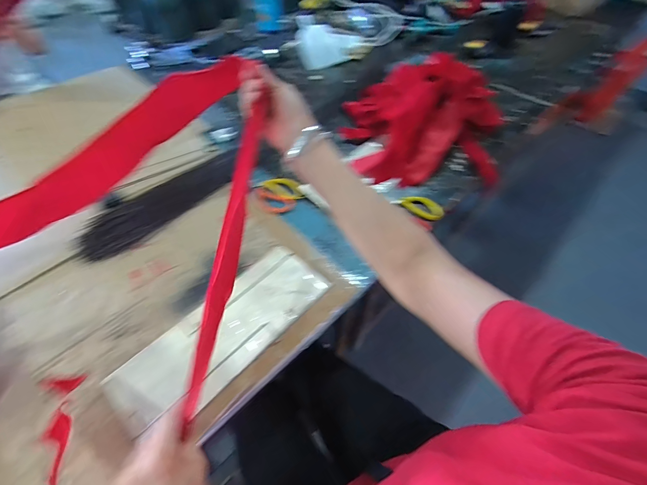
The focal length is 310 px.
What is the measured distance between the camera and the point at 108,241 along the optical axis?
0.627 m

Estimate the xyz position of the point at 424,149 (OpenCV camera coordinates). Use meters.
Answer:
(0.269, -0.248, 0.828)

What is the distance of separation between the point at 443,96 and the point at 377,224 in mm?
572

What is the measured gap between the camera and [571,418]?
0.685 ft

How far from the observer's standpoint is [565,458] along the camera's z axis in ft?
0.660

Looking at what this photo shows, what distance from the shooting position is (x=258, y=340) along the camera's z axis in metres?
0.526

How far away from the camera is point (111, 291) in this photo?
1.891ft

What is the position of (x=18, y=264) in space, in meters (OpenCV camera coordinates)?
(-0.579, 0.042, 0.591)

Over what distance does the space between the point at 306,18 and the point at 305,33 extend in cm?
10.0

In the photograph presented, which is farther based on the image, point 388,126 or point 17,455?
point 388,126

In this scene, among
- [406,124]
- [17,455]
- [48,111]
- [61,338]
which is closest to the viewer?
[17,455]

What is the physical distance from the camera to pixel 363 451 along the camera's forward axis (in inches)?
22.04

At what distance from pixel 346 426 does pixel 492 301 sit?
1.338 feet

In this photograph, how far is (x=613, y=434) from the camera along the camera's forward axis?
18.9 cm

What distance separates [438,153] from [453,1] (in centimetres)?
117.3

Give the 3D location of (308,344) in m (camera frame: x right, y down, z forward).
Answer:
(-0.026, 0.173, 0.529)

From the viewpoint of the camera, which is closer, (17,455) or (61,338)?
(17,455)

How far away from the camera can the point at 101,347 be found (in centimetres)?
51.2

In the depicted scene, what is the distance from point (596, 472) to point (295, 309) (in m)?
0.438

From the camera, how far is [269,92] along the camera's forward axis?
1.297ft

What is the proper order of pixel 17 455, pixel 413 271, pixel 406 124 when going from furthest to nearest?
pixel 406 124 > pixel 17 455 > pixel 413 271

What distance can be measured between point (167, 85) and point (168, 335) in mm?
389

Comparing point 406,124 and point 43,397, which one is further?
point 406,124
